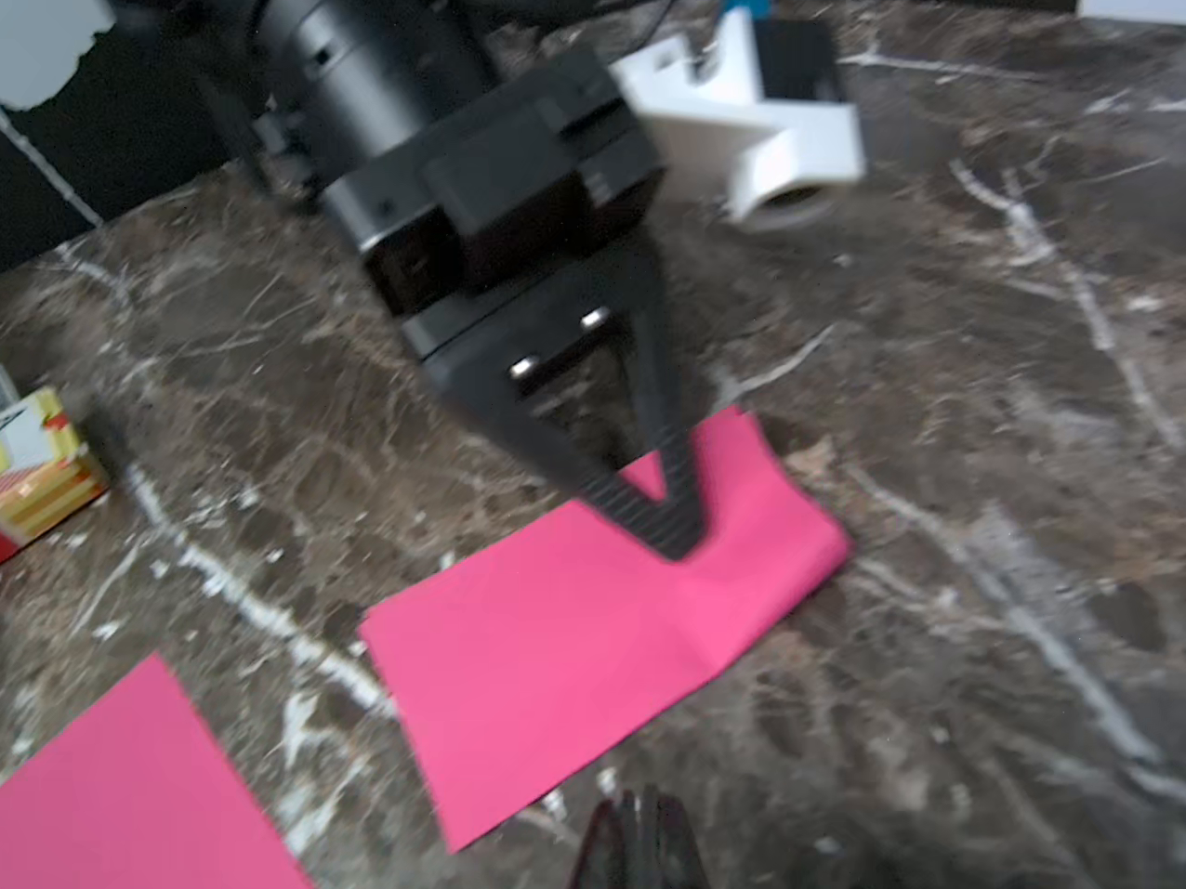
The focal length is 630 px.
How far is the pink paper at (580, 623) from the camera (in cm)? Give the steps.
True size ≈ 12.5 cm
Edges: (406, 735), (795, 486)
Size in the image = √((795 - 406)² + (735 - 486)²) = 462 px
Depth = focal length × true size / size in the image = 630 × 12.5 / 462 = 17.0 cm
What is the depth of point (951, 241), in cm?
25.2
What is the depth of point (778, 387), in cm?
22.0
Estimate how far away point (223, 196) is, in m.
0.44
